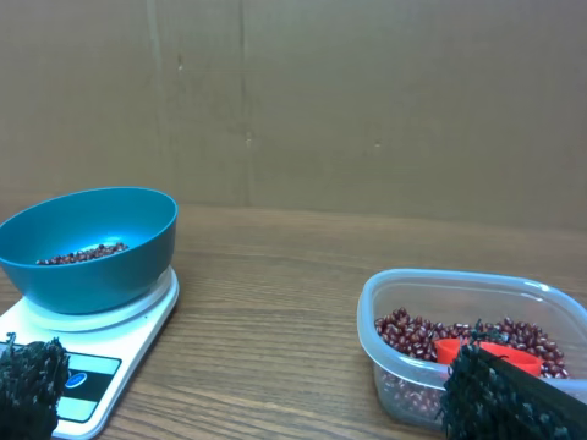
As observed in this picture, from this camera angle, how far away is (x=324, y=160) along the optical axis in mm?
599

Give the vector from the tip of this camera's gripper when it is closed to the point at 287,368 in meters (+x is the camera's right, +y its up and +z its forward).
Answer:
(0.003, -0.092, 0.245)

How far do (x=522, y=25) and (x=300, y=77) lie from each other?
0.892ft

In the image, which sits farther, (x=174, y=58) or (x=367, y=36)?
(x=174, y=58)

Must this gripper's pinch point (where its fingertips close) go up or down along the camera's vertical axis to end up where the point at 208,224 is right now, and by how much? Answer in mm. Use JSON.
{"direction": "up", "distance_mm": 28}

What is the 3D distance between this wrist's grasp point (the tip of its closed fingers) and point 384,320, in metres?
0.26

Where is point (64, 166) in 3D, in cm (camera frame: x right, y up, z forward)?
(-41.5, 9.6, 68.3)

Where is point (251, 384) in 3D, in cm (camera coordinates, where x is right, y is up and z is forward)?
(-3.5, -13.5, 32.3)

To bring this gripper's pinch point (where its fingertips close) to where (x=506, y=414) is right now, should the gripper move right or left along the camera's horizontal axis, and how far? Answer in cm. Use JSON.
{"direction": "right", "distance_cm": 4.9}

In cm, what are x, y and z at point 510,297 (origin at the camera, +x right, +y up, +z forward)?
(17.4, -6.3, 33.4)

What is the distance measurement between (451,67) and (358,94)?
118 mm

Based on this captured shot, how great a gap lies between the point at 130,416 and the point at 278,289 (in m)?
0.20

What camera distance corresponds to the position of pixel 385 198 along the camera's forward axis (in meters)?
0.61

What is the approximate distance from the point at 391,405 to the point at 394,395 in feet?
0.04

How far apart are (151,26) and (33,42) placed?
0.692 ft

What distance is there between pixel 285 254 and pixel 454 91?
30.5 centimetres

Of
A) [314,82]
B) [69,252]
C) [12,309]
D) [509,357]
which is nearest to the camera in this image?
[509,357]

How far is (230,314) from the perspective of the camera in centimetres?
40.2

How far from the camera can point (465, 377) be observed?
0.09 metres

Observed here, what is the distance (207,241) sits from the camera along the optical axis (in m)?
0.54

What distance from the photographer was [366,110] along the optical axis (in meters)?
0.56

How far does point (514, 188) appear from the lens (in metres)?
0.57

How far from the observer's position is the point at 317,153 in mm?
597

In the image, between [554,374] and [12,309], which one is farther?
[12,309]

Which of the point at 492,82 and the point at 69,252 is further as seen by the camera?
the point at 492,82

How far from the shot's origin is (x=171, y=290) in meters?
0.40

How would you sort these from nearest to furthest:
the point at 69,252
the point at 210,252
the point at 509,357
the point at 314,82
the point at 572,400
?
the point at 572,400 → the point at 509,357 → the point at 69,252 → the point at 210,252 → the point at 314,82
